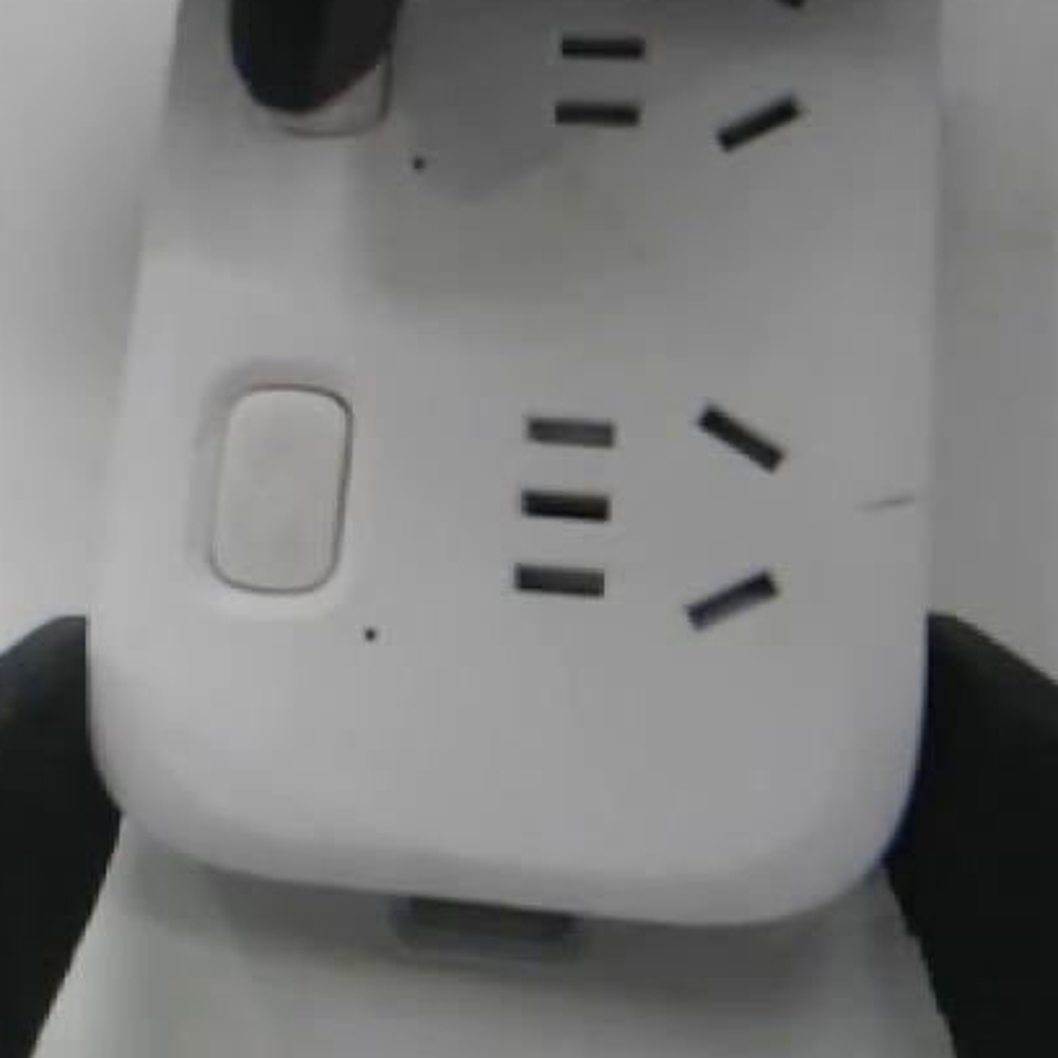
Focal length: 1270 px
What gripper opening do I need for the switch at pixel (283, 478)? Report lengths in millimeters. Looks like 11 millimeters.
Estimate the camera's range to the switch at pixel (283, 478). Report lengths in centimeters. I'd estimate 10.9 centimeters.
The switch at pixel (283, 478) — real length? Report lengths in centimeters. 1.8 centimeters or so.
